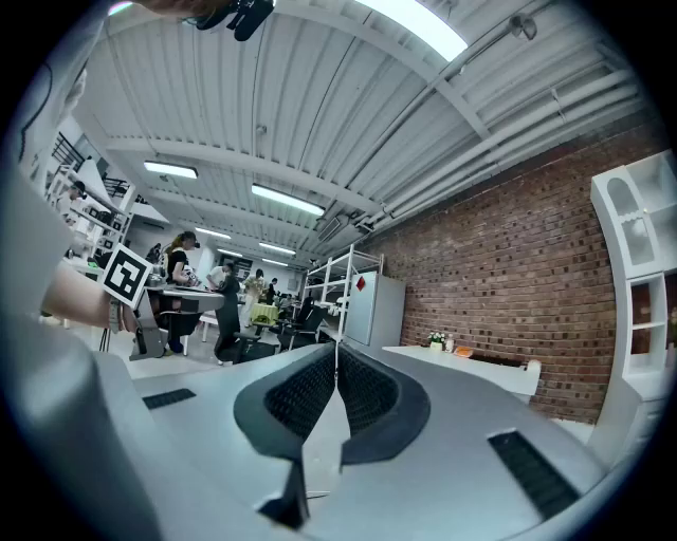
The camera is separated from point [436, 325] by 59 in.
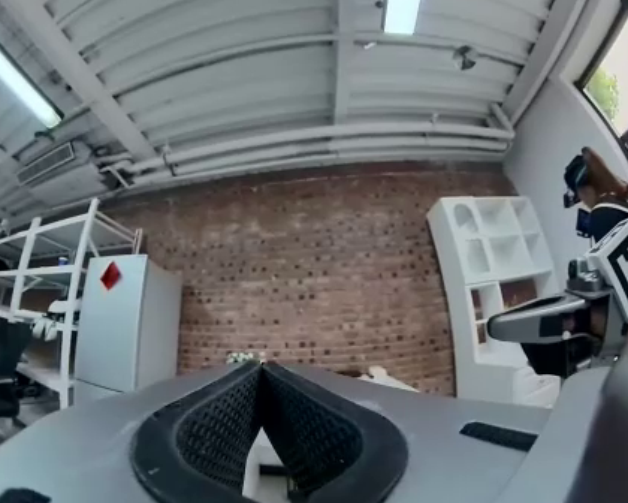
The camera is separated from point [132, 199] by 75 in.
